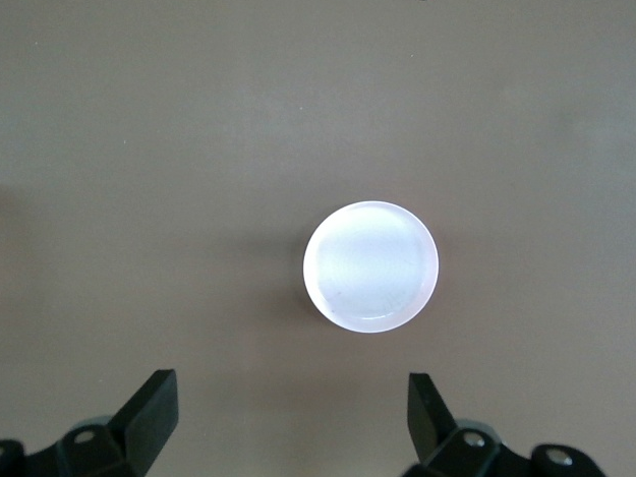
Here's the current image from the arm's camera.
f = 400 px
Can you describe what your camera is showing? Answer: A round white dish sits on a plain greyish-brown surface, with two dark gripper fingers reaching in from the bottom edge.
What's the 3D distance point (484,308) to the white plate at (369,265) in mm? Leave out the unit. Answer: 181
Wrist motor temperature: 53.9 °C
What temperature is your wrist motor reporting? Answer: 53.9 °C
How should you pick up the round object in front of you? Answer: Grip it gently by its rim and keep it level as you lift.
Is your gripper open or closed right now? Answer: It's open, with a wide gap between the fingers.
